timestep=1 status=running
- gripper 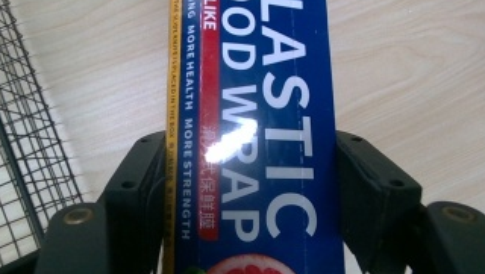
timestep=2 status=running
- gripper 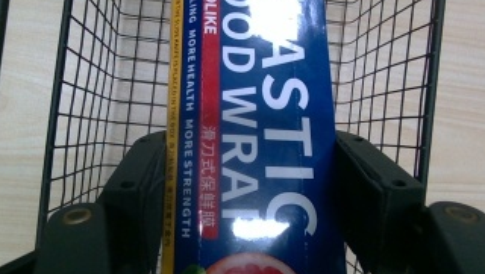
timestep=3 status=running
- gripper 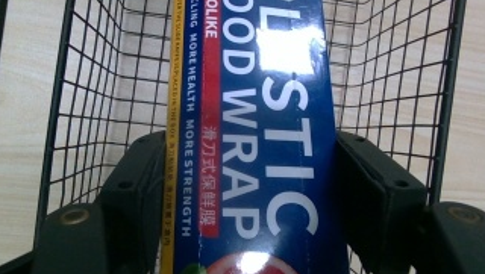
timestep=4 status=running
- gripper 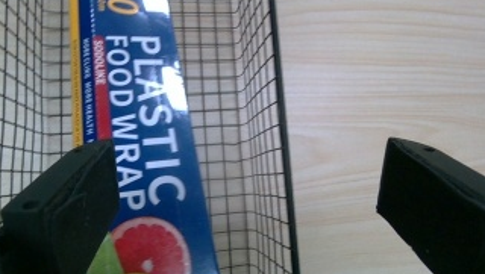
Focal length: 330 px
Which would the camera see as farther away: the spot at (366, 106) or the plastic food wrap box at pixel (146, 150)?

the spot at (366, 106)

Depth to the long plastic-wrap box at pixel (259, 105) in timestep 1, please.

89 mm

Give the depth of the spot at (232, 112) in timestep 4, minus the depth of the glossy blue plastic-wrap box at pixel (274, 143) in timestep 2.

167 mm

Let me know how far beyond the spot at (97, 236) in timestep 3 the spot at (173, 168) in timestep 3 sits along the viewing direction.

21 mm

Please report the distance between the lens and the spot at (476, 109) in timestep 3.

228 mm

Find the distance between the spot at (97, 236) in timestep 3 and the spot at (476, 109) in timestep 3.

250 mm

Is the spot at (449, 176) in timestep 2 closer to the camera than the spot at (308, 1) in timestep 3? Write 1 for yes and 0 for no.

0

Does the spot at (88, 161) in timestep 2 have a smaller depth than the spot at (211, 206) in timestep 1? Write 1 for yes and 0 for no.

0

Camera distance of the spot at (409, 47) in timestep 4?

302 mm

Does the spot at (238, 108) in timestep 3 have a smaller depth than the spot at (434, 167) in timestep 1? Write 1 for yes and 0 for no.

1

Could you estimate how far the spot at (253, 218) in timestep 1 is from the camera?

81 mm

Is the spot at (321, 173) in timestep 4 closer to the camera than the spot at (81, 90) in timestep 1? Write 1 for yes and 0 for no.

0

